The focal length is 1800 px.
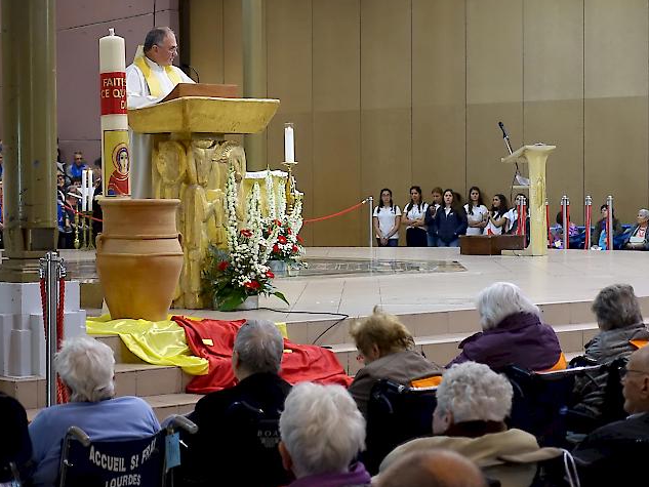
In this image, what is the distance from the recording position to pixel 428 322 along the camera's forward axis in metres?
11.1

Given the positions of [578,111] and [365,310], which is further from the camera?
[578,111]

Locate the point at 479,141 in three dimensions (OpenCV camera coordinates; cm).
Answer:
(221, -145, 2565)

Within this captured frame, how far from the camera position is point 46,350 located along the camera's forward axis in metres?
7.58

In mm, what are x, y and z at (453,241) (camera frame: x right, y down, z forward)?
(1730, -27, 24092)

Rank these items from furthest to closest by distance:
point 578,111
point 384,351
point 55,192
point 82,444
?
point 578,111
point 55,192
point 384,351
point 82,444

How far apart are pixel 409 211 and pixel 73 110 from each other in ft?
17.2

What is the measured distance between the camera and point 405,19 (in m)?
26.4

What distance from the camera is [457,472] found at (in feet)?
7.81

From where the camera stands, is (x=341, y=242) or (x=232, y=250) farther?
(x=341, y=242)

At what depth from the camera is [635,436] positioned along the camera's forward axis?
4781mm

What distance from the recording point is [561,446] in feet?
20.9

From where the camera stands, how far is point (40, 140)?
8.55 meters

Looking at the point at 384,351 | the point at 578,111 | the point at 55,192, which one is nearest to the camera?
the point at 384,351

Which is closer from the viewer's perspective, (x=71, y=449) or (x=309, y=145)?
(x=71, y=449)

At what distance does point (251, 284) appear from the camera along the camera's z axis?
1106 cm

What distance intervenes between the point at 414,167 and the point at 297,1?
3.26 m

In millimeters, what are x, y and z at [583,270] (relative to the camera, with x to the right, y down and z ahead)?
(2444, 251, 16954)

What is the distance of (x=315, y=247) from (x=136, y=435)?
21144mm

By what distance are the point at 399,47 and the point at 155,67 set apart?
15.1 meters

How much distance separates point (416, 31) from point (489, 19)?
49.8 inches

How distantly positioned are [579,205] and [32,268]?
16.6 metres

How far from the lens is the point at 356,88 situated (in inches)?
1057
